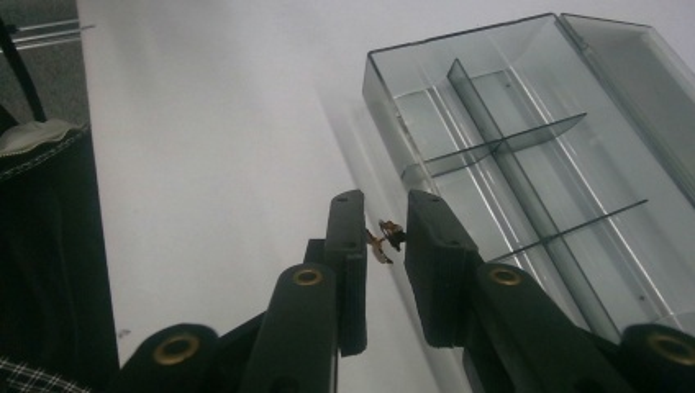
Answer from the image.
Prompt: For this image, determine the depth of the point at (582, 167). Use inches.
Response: Looks like 8.6 in.

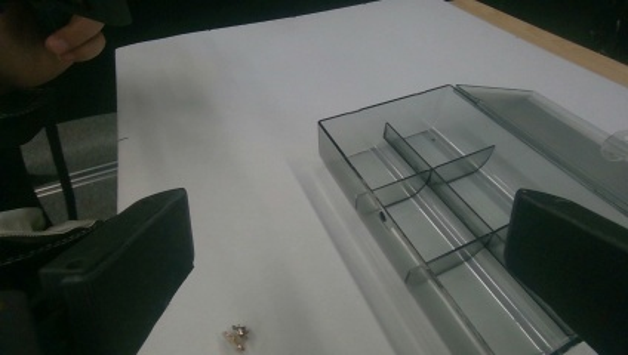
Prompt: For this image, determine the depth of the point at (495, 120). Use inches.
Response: Looks like 9.5 in.

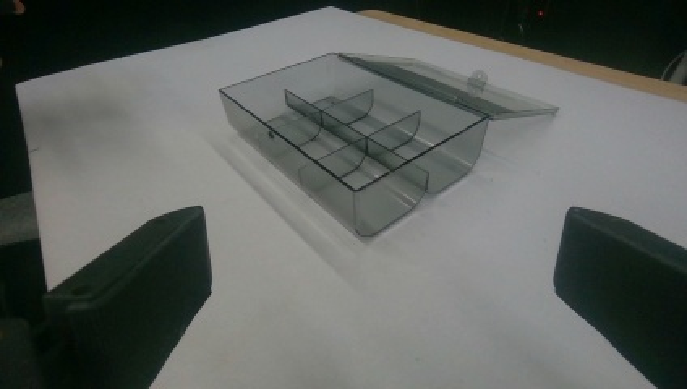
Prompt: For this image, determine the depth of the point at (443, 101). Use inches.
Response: Looks like 10.6 in.

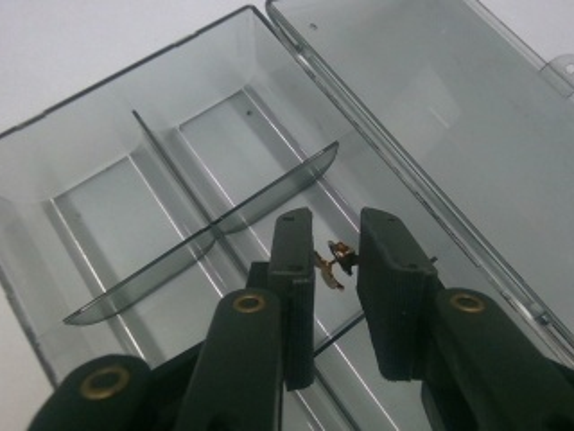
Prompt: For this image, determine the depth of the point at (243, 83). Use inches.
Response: Looks like 7.4 in.

